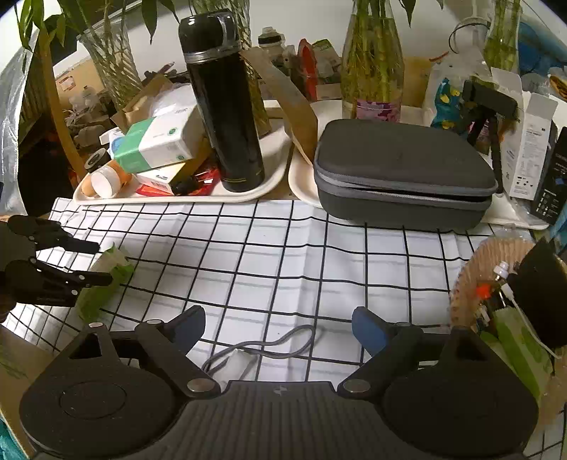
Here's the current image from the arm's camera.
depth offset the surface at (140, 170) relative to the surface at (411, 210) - 5 inches
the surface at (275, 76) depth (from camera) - 11 inches
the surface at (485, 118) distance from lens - 11 inches
